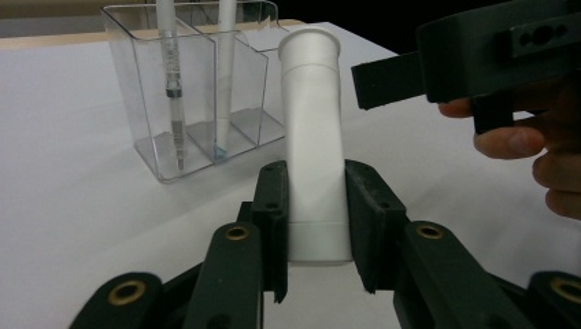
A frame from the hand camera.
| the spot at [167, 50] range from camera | 15.6 centimeters |
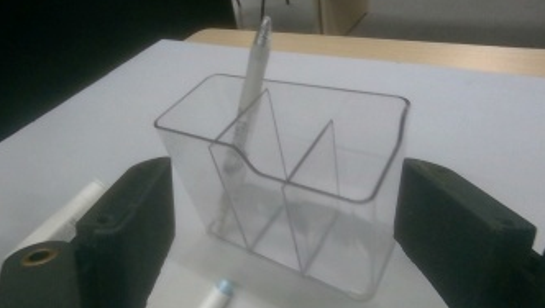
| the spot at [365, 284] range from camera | 20.2 centimeters |
